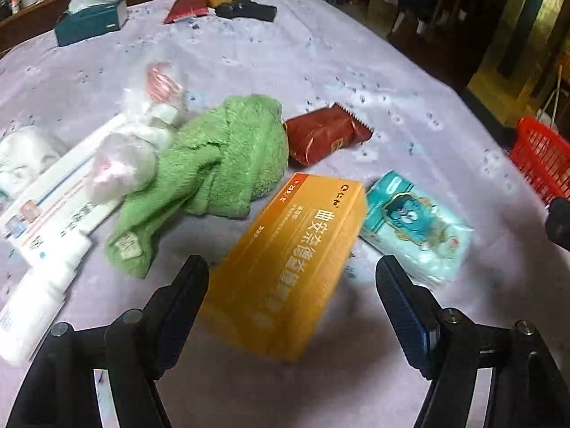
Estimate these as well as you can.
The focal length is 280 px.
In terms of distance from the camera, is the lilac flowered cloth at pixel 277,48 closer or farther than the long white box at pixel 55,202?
Farther

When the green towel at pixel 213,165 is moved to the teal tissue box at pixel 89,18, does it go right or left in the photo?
Left

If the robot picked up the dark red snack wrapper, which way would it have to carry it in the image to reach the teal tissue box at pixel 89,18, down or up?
Up

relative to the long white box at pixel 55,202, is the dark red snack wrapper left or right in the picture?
Right

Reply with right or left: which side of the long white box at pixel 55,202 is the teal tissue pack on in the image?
Right

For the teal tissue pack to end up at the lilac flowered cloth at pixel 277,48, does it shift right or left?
Left

